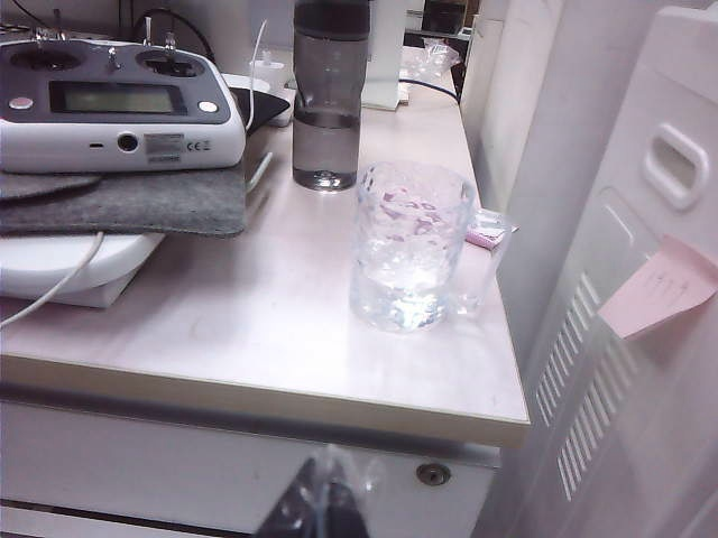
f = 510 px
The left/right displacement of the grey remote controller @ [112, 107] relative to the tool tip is 17.1 cm left.
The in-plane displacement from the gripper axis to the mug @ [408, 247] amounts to 3.2 cm right and 6.1 cm down.
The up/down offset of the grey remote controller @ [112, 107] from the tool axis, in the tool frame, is 0.7 cm up.
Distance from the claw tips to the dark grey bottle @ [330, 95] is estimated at 44.6 cm.
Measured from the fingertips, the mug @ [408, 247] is 23.0 cm away.
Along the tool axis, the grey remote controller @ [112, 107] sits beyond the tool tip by 29.9 cm.
